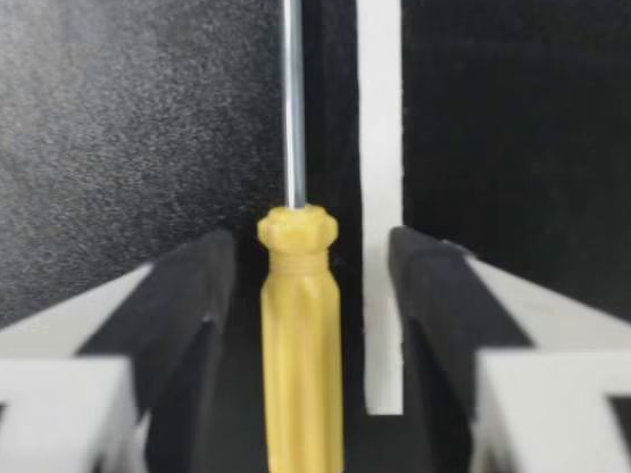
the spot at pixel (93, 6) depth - 159 mm
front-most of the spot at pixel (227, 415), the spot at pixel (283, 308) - The spot at pixel (283, 308)
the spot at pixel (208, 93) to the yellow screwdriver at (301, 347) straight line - 61 mm
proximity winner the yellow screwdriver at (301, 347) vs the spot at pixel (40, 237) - The yellow screwdriver at (301, 347)
